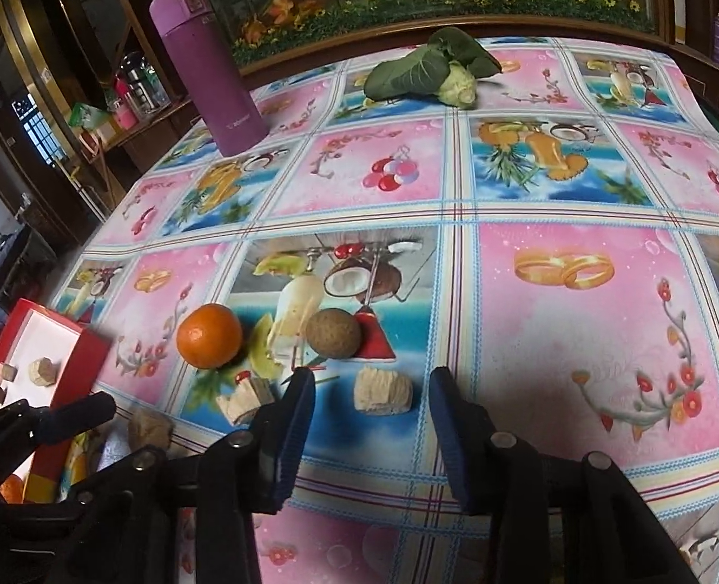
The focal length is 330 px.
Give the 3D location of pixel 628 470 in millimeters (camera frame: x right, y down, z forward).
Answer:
(100, 67, 80)

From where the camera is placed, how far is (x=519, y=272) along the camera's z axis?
148 millimetres

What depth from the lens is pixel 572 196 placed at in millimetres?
168

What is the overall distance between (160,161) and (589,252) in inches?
22.00

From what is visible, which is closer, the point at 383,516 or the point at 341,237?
the point at 383,516

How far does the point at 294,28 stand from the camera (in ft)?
3.077

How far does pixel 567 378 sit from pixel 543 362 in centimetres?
1.2

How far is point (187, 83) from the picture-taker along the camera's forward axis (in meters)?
0.279

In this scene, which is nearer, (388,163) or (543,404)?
(543,404)

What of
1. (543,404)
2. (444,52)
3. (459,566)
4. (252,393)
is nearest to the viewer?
(459,566)

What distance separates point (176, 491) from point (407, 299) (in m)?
0.126

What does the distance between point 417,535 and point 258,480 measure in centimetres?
6.6

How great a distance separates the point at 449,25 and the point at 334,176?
38.53 inches

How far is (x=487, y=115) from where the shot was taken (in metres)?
0.253

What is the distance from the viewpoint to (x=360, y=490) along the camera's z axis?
0.110 m

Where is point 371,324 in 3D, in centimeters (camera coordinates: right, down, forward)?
(0.5, 1.5, 15.4)

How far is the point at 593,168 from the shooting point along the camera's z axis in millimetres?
178

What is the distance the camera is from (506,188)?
18.6 cm

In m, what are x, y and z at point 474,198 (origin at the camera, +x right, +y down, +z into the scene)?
(0.069, -0.057, 0.188)

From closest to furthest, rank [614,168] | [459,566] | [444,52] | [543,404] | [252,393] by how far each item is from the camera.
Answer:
[459,566]
[543,404]
[252,393]
[614,168]
[444,52]

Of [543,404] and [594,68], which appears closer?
[543,404]

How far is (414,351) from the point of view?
140 mm

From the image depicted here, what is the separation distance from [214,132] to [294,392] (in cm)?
35.0
